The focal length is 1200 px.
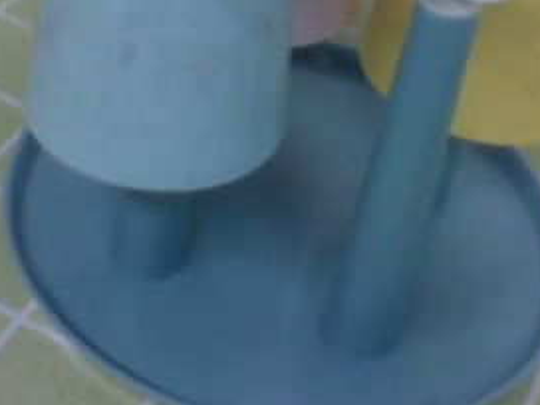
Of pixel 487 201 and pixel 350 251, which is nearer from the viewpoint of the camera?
pixel 350 251

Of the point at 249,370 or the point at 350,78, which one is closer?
the point at 249,370

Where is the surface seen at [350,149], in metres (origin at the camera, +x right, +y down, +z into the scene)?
(0.030, -0.019, 0.443)

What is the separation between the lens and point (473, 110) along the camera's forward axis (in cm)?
36.2

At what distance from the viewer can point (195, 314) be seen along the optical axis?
37.7 cm

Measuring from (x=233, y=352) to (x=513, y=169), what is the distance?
0.461ft

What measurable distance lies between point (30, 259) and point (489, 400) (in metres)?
0.147

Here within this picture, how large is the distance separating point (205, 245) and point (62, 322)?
2.32 inches

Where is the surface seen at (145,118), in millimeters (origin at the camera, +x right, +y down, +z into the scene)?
(-33, -22, 313)

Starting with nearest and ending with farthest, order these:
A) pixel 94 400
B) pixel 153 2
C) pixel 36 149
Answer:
1. pixel 153 2
2. pixel 94 400
3. pixel 36 149

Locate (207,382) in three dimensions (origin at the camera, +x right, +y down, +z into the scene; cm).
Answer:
(-1.9, 5.3, 36.0)

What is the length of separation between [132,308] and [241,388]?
0.043 m

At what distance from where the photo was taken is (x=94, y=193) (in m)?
0.404

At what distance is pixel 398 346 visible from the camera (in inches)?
15.00

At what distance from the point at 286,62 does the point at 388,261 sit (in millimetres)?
65

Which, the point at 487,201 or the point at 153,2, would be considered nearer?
the point at 153,2

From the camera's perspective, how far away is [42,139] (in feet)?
1.078

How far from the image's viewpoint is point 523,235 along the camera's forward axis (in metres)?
0.427

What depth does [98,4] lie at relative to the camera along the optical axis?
0.295m

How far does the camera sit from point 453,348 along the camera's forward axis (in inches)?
15.16

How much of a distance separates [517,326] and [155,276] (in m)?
0.118

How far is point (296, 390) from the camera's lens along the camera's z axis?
1.191 feet

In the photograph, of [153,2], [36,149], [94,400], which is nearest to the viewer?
[153,2]
